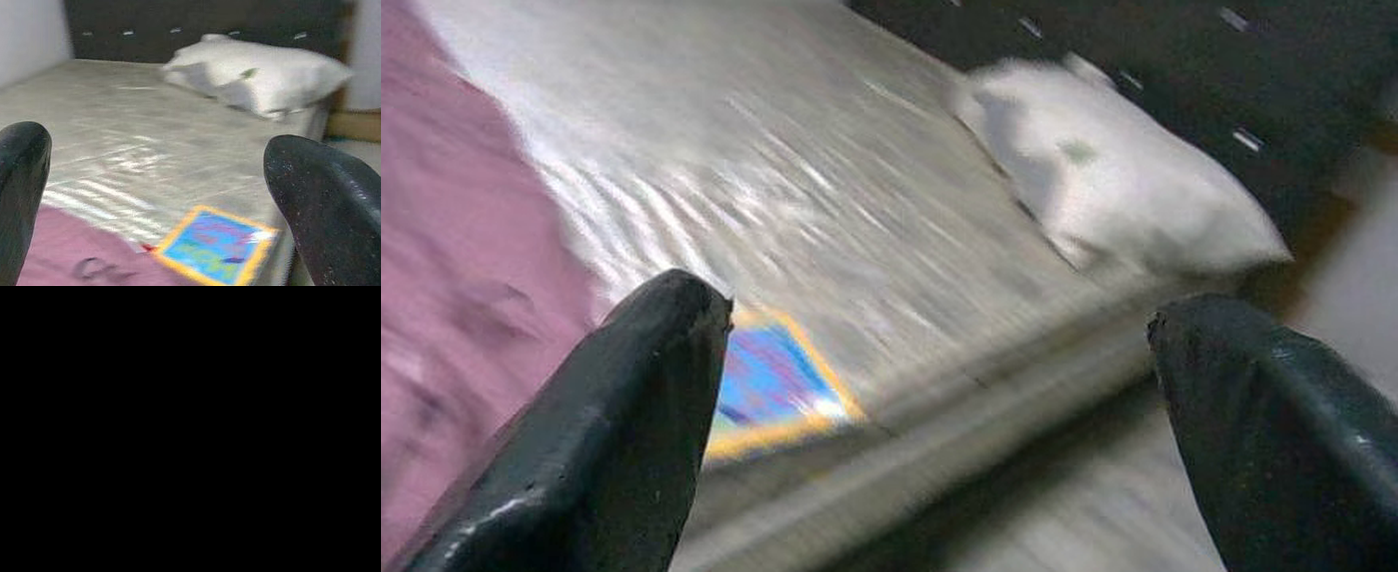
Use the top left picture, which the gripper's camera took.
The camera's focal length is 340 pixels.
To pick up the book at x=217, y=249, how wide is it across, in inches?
about 6.3in
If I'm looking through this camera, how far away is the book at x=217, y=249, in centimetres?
about 58.6cm
